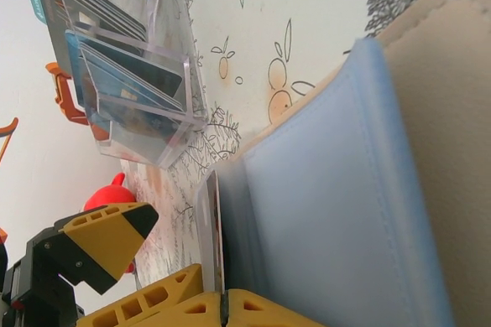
### If you stood in front of the camera, facing it, which way, right or left, would you turn your head to look straight at the card holder at x=331, y=239?
left

### When the card holder at x=331, y=239 is dragged toward the photo's centre, which side of it leads, right or left?
left

